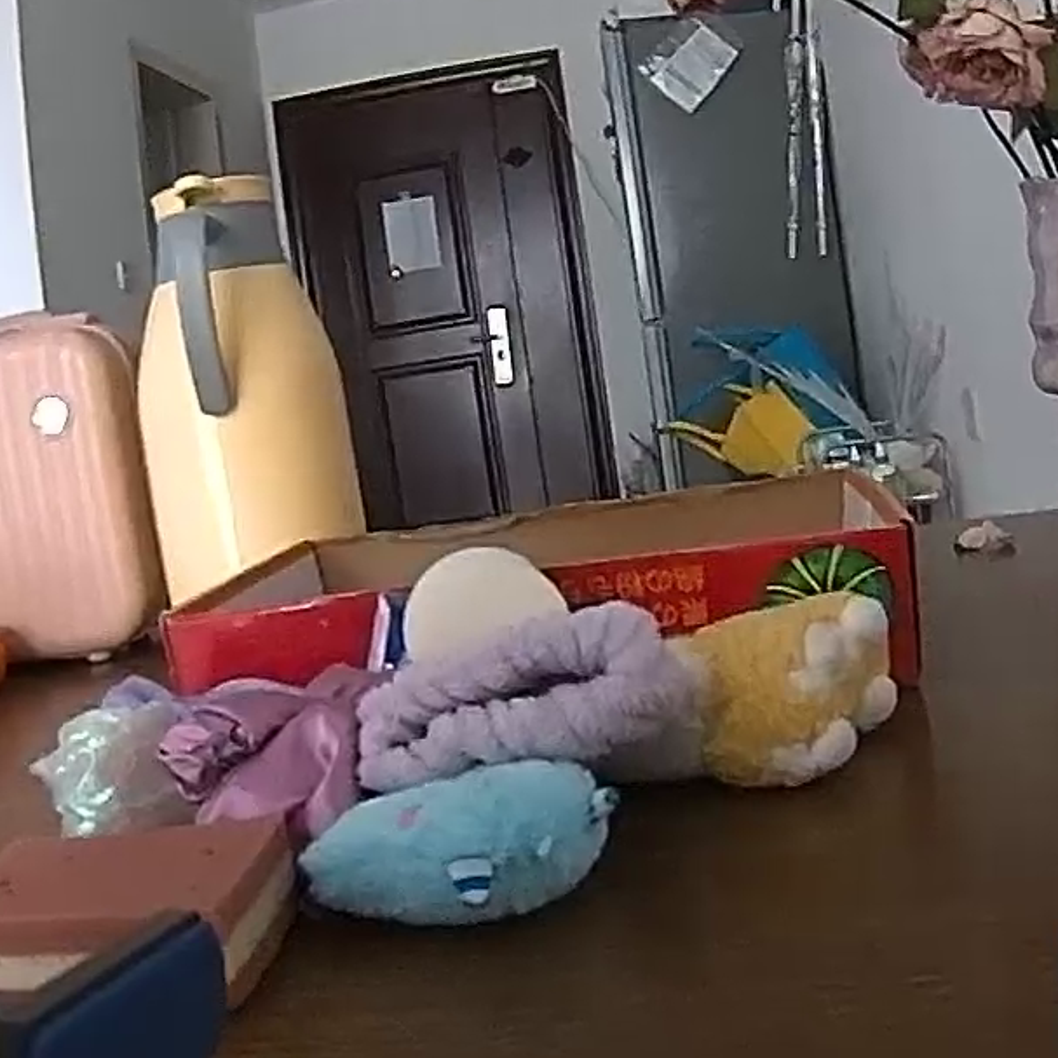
### Please work out how wide the blue plush near (457, 840) is. Round it. Reply in plain English.
roughly 0.04 m

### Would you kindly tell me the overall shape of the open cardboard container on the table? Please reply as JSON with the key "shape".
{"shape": "rectangular"}

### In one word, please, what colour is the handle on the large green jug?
Grey (the jug is actually yellow)

### How far off is the yellow plush near (788, 696) from whoever took this picture? Round it. Reply in plain English.
I'd estimate 0.43 m.

### How far from the yellow plush near (788, 696) is the blue plush near (457, 840)? Round it. Reply in plain English.
Around 0.13 m, point to point.

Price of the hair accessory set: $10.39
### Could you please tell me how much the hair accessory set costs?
The hair accessory set costs $10.39.

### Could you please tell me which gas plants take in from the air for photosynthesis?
Carbon dioxide

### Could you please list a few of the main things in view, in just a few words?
Plush items, open box, jug, suitcase, door, flowers

### How much does the blue plush near (457, 840) measure along its longest side? Round it. Reply in plain English.
I make the blue plush near (457, 840) about 0.09 m.

